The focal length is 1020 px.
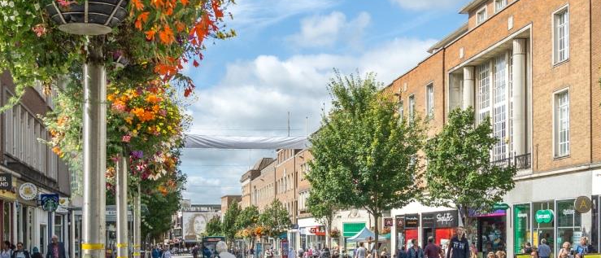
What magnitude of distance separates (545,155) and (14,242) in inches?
773

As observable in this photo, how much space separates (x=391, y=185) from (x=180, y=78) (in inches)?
1423

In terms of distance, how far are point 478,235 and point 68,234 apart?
81.9 ft

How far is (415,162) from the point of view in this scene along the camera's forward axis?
48266mm

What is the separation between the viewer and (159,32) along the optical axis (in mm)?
7421

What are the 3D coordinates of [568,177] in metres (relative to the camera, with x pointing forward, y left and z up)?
(36.16, -9.64, -1.76)

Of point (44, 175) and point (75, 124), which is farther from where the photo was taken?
point (44, 175)

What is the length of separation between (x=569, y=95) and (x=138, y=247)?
77.5 feet

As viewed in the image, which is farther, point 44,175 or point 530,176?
point 44,175

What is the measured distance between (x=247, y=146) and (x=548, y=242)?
1334 cm

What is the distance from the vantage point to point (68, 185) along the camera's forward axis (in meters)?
63.1

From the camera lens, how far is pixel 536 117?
130 feet

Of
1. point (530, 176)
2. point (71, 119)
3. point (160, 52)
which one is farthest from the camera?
point (530, 176)

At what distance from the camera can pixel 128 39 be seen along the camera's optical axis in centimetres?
775

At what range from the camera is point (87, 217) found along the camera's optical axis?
22.9 feet

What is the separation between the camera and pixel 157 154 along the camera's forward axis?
54.6 feet

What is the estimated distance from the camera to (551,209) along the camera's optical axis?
1487 inches

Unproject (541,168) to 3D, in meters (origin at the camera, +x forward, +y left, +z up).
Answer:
(38.90, -9.32, -1.54)

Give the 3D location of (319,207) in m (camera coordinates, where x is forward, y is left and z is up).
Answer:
(50.49, -0.95, -3.87)

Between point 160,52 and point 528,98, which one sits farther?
point 528,98

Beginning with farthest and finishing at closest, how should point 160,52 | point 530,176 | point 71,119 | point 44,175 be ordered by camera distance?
point 44,175
point 530,176
point 71,119
point 160,52

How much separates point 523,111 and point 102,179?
3598 centimetres

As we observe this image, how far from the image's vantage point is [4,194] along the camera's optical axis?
3000cm
